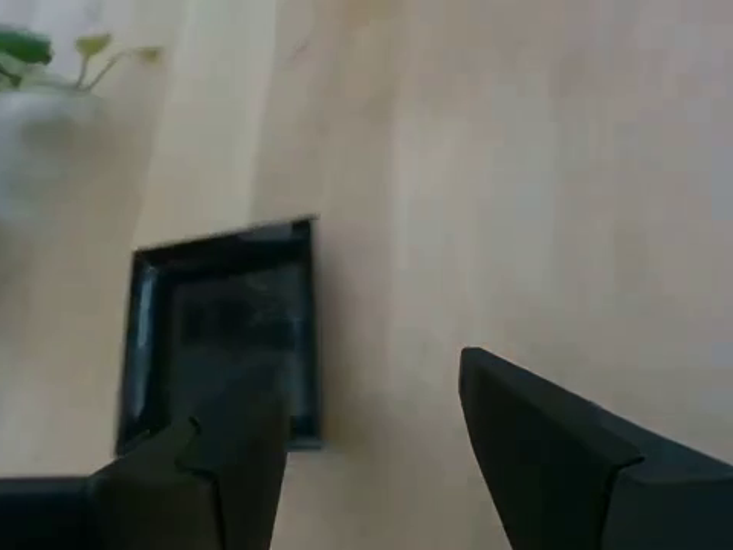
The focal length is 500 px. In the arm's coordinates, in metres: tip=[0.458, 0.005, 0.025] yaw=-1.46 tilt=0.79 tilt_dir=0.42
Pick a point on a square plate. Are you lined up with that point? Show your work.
Square plate: at (226, 339)
Going straight down, the gripper lands at: (394, 389)
Error right in the image ~ -0.049 m
Error up in the image ~ 0.017 m
Image right, in the arm's axes = (cos(yaw), sin(yaw)) = (cos(-1.46), sin(-1.46)) = (0.111, -0.994)
Image up, in the arm's axes = (-sin(yaw), cos(yaw)) = (0.994, 0.111)
Move = error right * image right + error up * image up = -0.049 * (0.111, -0.994) + 0.017 * (0.994, 0.111) = (0.011, 0.051) m
Goal = tip + move = (0.458, 0.005) + (0.011, 0.051) = (0.469, 0.056) m
Length of the move = sqrt(0.011**2 + 0.051**2) = 0.052 m
Lined up (within 0.02 m)? 0.052 >= 0.02, so no
